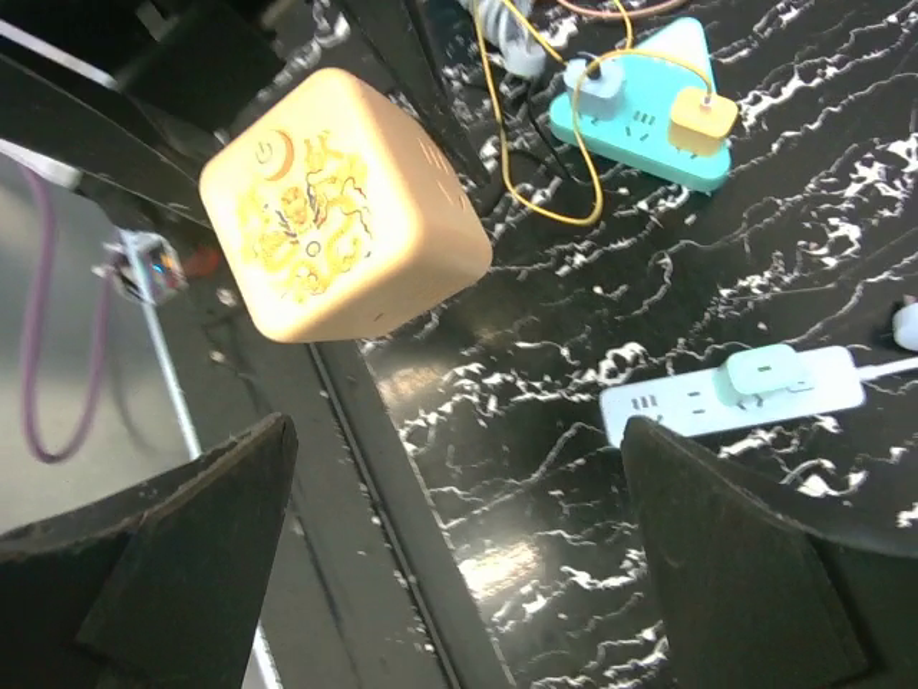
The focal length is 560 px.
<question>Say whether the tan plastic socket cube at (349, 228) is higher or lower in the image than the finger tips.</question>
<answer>higher</answer>
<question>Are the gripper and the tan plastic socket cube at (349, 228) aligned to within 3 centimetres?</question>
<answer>no</answer>
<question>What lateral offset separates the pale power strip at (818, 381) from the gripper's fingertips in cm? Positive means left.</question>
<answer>-24.6</answer>
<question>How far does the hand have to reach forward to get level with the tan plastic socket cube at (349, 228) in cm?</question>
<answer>3.2</answer>
